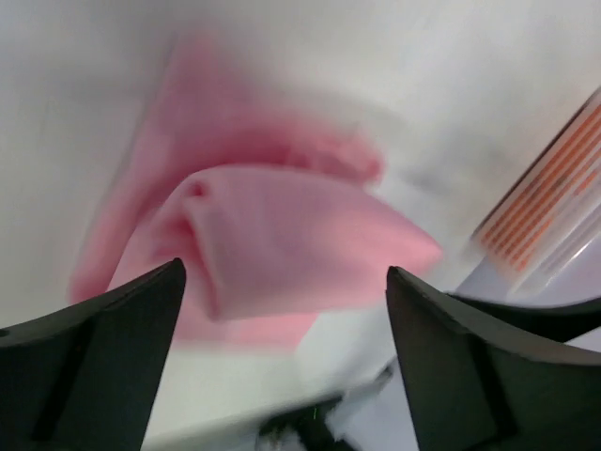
From where this photo was taken, how far away is the surface at (68, 343)?
Depth: 7.5 centimeters.
Nearer to camera: the surface at (95, 134), or the surface at (202, 373)?
The surface at (95, 134) is the nearer one.
Report the depth value at the surface at (212, 241).
About 19.7 centimeters.
Depth check: which is nearer the camera, the surface at (534, 375) or the surface at (32, 77)?
I'd say the surface at (534, 375).
Let me check the distance from the surface at (212, 241) to the surface at (32, 77).
Close to 11.3 centimeters.
How far does the camera sit from the surface at (38, 102)?
About 17.7 centimeters from the camera.
